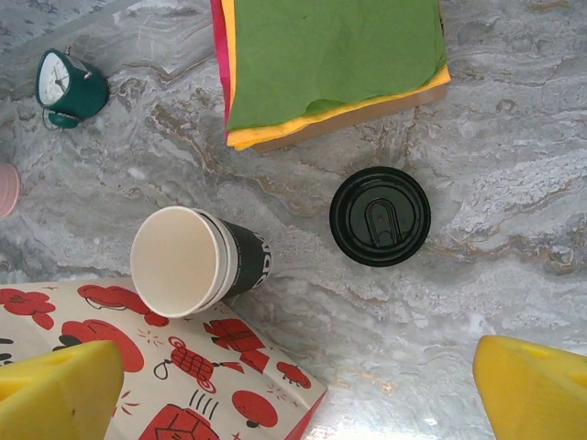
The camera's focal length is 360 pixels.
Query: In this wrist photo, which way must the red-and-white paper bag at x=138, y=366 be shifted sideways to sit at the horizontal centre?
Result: Right
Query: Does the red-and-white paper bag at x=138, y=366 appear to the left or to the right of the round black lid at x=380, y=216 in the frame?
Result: Left
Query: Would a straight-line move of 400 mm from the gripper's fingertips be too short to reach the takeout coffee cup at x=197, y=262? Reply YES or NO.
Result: NO
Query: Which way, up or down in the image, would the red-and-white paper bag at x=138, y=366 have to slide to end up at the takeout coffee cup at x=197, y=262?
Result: Up
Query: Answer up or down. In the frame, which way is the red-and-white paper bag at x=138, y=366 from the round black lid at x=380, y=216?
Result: Down
